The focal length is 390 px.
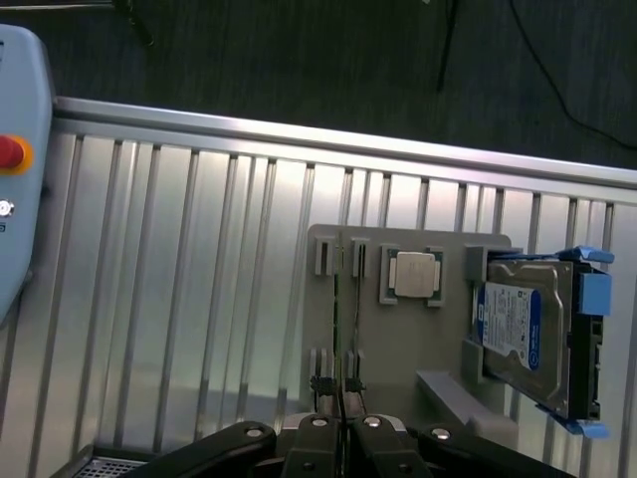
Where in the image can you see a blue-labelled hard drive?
(528,328)

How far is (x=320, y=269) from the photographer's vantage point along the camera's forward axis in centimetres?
37.3

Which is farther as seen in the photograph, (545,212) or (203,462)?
(545,212)

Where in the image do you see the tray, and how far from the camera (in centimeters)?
(398, 349), 38.7 centimeters

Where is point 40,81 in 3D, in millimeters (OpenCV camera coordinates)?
(-263, -154, 367)

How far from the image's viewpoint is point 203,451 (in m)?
0.09

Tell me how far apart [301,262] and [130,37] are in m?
1.25

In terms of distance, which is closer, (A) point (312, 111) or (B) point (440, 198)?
(B) point (440, 198)

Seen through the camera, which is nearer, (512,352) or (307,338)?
(512,352)

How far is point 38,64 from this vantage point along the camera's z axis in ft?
1.21

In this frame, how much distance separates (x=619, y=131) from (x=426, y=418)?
1.37 metres

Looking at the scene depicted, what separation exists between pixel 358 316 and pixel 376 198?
0.395ft

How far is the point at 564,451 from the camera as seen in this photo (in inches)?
15.90

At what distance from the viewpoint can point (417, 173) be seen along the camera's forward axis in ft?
1.32

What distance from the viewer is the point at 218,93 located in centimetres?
124.7

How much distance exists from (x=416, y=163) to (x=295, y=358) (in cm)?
23.4

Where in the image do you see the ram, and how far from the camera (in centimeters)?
(338, 309), 38.5 centimeters

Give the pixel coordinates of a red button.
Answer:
[9, 151]

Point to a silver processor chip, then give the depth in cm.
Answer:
(415, 275), 37.9 cm

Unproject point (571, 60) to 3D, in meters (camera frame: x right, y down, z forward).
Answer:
(0.843, -0.609, 1.285)

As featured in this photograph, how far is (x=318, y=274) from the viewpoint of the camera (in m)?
0.37

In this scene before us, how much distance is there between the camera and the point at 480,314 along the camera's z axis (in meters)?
0.37
